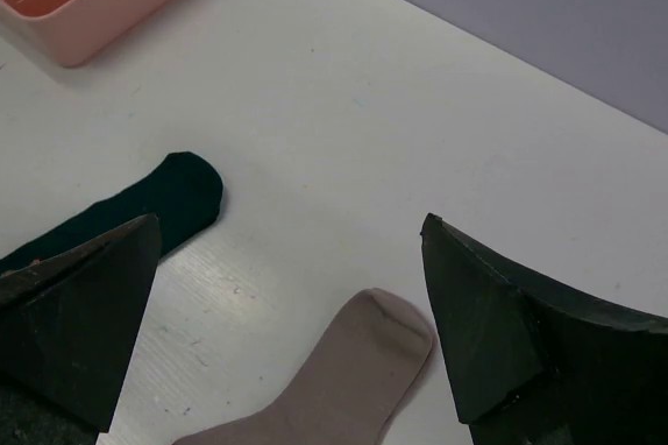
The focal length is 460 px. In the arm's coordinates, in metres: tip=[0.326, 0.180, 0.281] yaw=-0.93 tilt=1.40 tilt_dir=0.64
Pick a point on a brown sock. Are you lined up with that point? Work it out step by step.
Brown sock: at (340, 400)
Going straight down, the gripper lands at: (296, 355)
Gap right in the image ≈ 0.036 m
Gap up in the image ≈ -0.034 m
Image right, in the arm's axes = (cos(yaw), sin(yaw)) = (cos(-0.93), sin(-0.93)) = (0.598, -0.802)
Image up, in the arm's axes = (-sin(yaw), cos(yaw)) = (0.802, 0.598)
Move = gap right · image right + gap up · image up = 0.036 · (0.598, -0.802) + (-0.034) · (0.802, 0.598) = (-0.006, -0.049) m
New position = tip + move = (0.326, 0.180) + (-0.006, -0.049) = (0.320, 0.131) m
Distance to move = √((-0.006)² + (-0.049)²) = 0.049 m
Lined up (within 0.02 m)? 0.049 ≥ 0.02, so no
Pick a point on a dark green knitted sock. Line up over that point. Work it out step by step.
Dark green knitted sock: at (183, 191)
Going straight down, the gripper lands at: (296, 355)
Gap right in the image ≈ -0.111 m
Gap up in the image ≈ 0.147 m
Image right, in the arm's axes = (cos(yaw), sin(yaw)) = (cos(-0.93), sin(-0.93)) = (0.598, -0.802)
Image up, in the arm's axes = (-sin(yaw), cos(yaw)) = (0.802, 0.598)
Move = gap right · image right + gap up · image up = -0.111 · (0.598, -0.802) + 0.147 · (0.802, 0.598) = (0.052, 0.177) m
New position = tip + move = (0.326, 0.180) + (0.052, 0.177) = (0.378, 0.357) m
Distance to move = √(0.052² + 0.177²) = 0.184 m
Lined up to begin with (within 0.02 m)? 0.184 ≥ 0.02, so no
